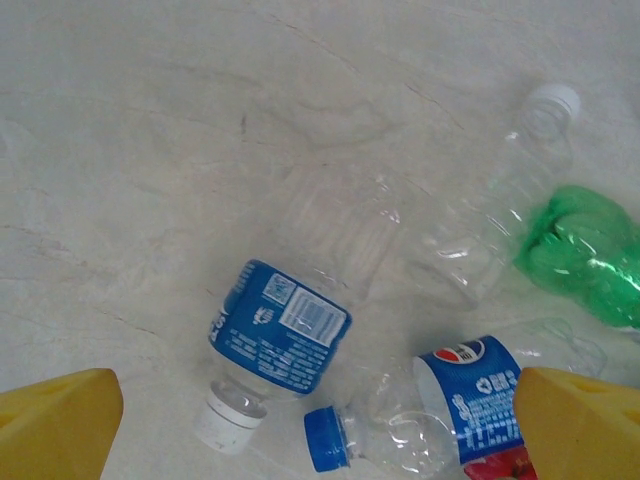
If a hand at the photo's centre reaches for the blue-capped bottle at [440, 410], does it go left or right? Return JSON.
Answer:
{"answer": "right"}
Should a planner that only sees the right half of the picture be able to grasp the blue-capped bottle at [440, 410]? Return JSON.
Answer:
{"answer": "yes"}
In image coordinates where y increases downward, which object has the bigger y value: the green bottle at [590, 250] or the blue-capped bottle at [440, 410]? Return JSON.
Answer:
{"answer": "the blue-capped bottle"}
